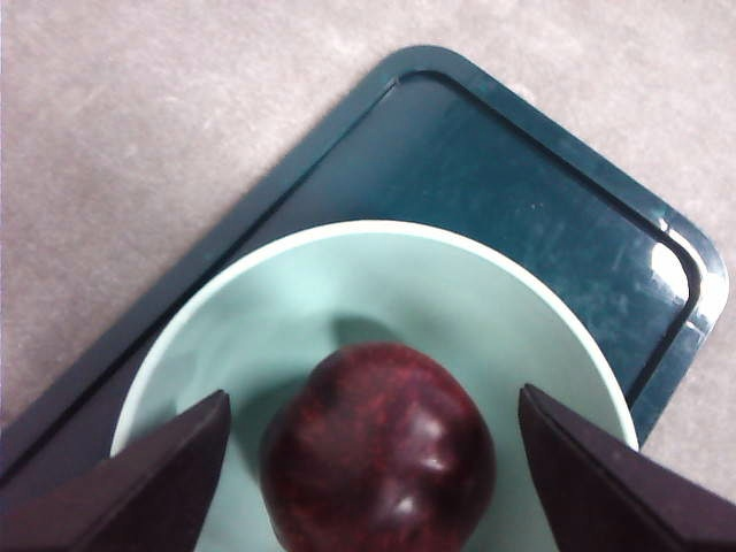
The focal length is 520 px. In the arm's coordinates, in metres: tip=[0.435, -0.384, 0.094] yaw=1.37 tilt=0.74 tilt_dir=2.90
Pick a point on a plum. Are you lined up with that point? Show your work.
Plum: at (380, 449)
Going straight down, the gripper lands at: (380, 403)
Error right in the picture ≈ 0.000 m
Error up in the picture ≈ -0.010 m
Picture right, in the arm's axes = (cos(yaw), sin(yaw)) = (cos(1.37), sin(1.37)) = (0.199, 0.980)
Picture up, in the arm's axes = (-sin(yaw), cos(yaw)) = (-0.980, 0.199)
Move = error right * picture right + error up * picture up = 0.000 * (0.199, 0.980) + (-0.010) * (-0.980, 0.199) = (0.010, -0.002) m
Goal = tip + move = (0.435, -0.384) + (0.010, -0.002) = (0.445, -0.386) m
Length of the move = sqrt(0.010^2 + (-0.002)^2) = 0.010 m
Lined up (within 0.02 m)? 0.010 < 0.02, so yes
